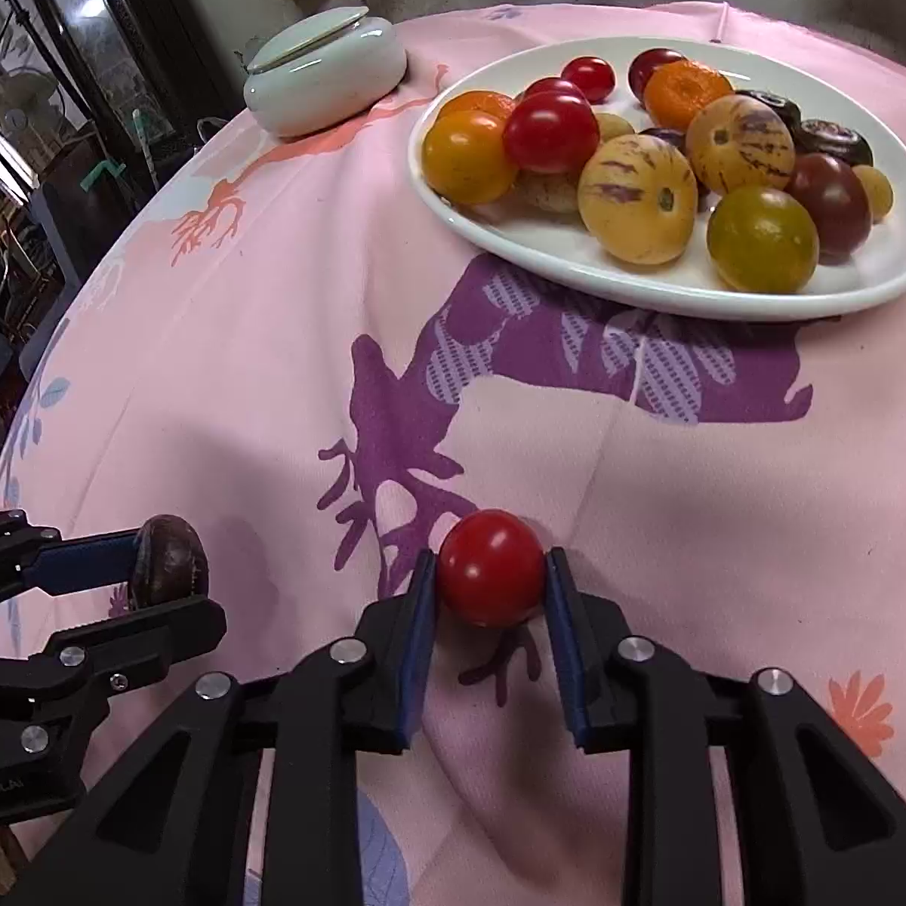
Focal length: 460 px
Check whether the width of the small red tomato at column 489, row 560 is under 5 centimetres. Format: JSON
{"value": true}
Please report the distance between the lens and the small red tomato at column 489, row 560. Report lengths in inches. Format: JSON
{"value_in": 4.4}
